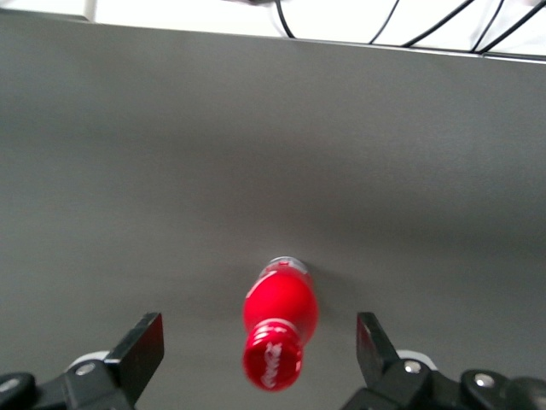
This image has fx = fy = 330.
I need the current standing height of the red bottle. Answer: It stands 0.166 m high.
